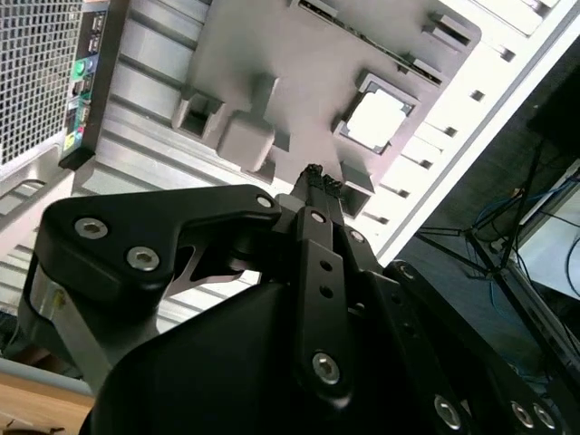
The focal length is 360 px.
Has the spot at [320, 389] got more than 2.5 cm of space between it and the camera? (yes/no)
Yes
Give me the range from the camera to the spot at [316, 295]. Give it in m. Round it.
Around 0.08 m
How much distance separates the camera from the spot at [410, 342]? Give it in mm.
Around 79 mm
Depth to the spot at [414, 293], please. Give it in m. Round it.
Around 0.11 m
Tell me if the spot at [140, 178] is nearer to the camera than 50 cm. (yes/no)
Yes
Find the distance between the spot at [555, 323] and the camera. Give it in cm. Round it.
Around 111 cm
